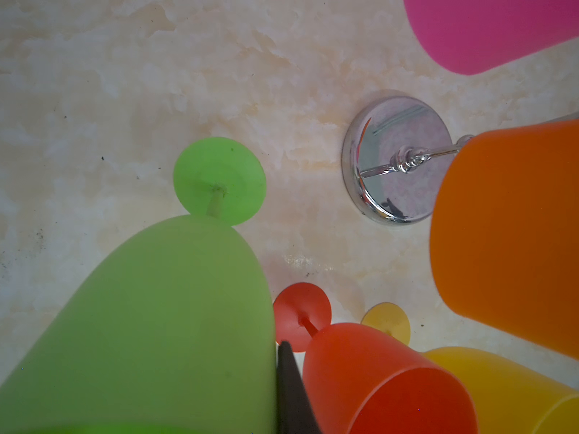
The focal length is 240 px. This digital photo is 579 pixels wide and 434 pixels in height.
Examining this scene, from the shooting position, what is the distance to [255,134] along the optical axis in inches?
10.45

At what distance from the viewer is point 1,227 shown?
0.200 m

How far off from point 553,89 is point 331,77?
0.363 meters

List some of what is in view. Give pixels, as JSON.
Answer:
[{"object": "wine glass rack", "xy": [385, 150]}, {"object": "green wine glass", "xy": [159, 320]}]

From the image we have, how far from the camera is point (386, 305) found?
12.44 inches

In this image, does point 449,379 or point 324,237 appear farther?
point 324,237

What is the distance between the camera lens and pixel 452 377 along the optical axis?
0.436 feet

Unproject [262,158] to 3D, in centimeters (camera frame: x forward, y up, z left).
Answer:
(26.8, 6.1, 3.1)

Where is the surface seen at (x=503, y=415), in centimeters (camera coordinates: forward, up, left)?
(16.2, -11.6, -13.3)

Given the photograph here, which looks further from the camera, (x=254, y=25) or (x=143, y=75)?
(x=254, y=25)

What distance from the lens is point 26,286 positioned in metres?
0.206

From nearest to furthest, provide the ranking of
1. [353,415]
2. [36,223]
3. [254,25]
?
[353,415] < [36,223] < [254,25]

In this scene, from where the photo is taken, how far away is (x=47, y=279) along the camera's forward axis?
0.211 metres

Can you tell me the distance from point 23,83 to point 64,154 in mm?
67

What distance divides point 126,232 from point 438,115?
39.9cm

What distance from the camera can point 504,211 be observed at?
0.281 ft

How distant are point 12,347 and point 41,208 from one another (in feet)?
0.399

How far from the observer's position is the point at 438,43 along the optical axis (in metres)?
0.116
